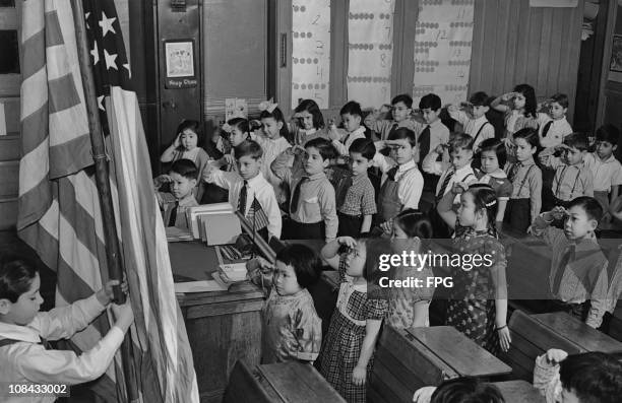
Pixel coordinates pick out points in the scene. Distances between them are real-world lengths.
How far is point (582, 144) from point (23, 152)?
549cm

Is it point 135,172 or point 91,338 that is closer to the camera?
point 135,172

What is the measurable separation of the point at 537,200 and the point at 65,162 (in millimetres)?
5111

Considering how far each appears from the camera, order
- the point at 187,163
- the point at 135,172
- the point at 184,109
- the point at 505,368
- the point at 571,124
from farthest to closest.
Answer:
the point at 571,124 → the point at 184,109 → the point at 187,163 → the point at 505,368 → the point at 135,172

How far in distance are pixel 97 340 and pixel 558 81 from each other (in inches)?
362

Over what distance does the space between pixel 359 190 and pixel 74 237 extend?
353 centimetres

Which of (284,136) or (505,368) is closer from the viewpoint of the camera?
(505,368)

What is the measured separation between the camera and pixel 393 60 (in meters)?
10.9

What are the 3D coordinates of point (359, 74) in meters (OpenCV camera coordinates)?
(0.63, -1.66, 10.70)

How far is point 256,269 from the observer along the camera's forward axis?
507 centimetres

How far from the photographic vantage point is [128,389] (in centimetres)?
378

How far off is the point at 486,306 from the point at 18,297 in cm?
289

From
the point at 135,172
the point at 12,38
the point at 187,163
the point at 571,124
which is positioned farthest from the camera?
the point at 571,124

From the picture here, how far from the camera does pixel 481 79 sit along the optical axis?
11.4 metres

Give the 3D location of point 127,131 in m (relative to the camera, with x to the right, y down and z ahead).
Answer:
(-0.77, -0.29, 3.45)

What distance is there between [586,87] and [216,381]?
31.3 ft

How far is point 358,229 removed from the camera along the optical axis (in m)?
7.23

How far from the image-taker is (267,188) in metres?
6.56

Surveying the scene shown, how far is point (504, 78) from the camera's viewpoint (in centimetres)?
1148

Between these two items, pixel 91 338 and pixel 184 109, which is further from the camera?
pixel 184 109

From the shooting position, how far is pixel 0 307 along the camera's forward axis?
3586 millimetres

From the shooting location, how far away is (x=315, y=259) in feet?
14.8

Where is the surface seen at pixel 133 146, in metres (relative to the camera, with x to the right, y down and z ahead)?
(-0.75, -0.23, 3.46)
